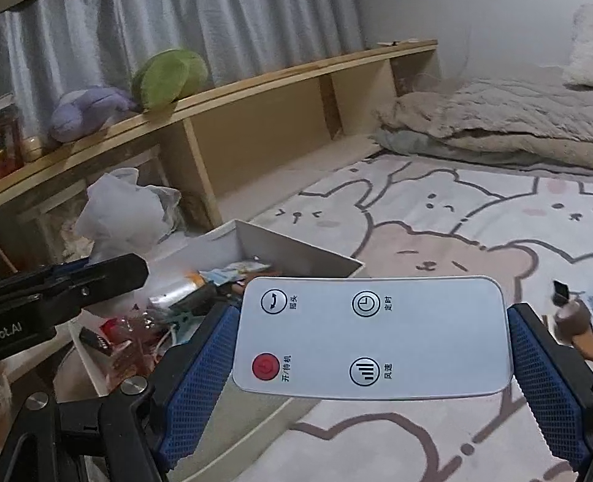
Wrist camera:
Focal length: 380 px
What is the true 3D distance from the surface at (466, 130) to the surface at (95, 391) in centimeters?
97.1 centimetres

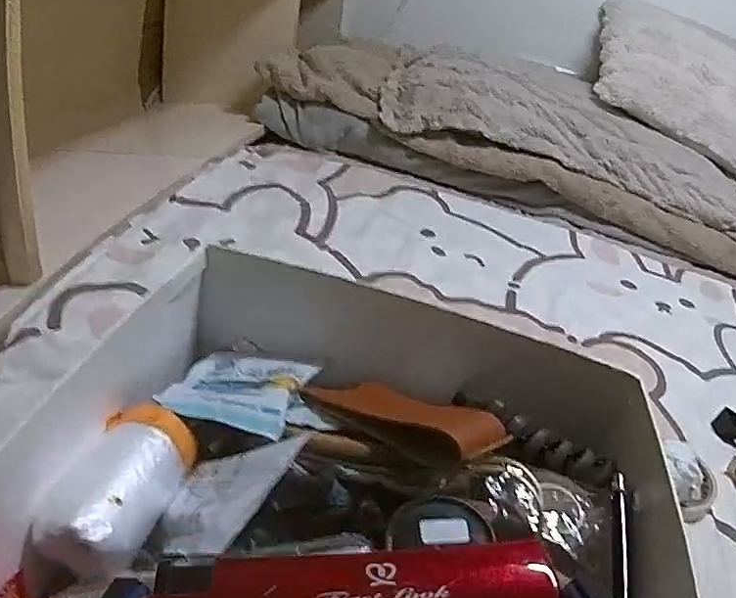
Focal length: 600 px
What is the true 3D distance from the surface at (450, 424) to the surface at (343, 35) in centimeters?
122.4 centimetres

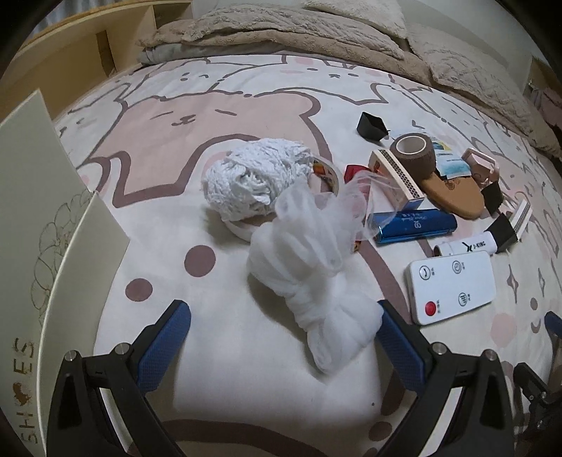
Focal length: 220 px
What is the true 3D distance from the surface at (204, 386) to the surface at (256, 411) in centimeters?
2.7 centimetres

